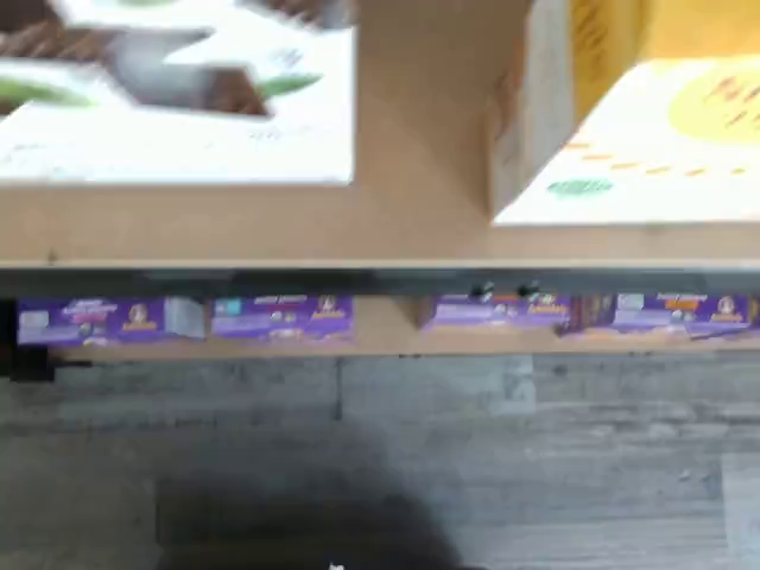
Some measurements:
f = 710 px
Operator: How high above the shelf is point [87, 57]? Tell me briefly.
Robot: Its height is 0.104 m.
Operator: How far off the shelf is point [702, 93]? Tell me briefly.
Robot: It's 0.119 m up.
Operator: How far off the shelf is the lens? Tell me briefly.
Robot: The camera is at 0.255 m.
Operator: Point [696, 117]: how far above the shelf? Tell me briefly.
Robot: It's 0.108 m up.
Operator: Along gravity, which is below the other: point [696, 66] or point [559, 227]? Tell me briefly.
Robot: It's point [559, 227].
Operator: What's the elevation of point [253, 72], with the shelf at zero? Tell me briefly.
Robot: It's 0.096 m up.
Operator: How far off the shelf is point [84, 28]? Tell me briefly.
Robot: It's 0.116 m up.
